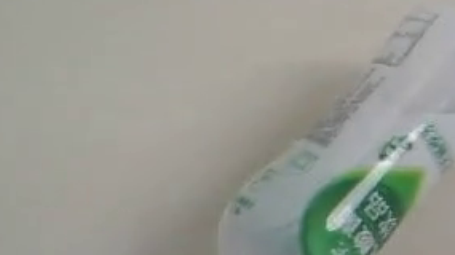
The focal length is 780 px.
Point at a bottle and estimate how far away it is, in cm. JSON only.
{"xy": [451, 91], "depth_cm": 33.0}
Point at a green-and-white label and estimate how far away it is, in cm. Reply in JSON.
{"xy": [363, 215], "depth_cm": 31.8}
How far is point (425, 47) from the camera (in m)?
0.33
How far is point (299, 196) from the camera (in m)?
0.31
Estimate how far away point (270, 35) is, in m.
0.42
